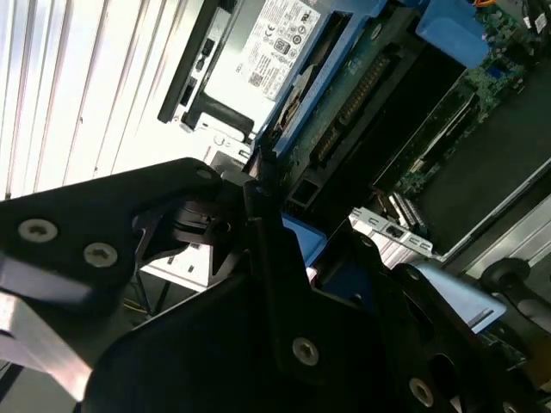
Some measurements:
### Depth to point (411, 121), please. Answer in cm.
about 10.9 cm

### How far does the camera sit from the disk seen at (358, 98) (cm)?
about 11.1 cm

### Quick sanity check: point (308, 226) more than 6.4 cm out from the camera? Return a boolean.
true

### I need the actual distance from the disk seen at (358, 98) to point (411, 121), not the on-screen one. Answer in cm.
about 1.8 cm

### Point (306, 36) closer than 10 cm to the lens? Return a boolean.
false

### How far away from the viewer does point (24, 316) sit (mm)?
about 62 mm

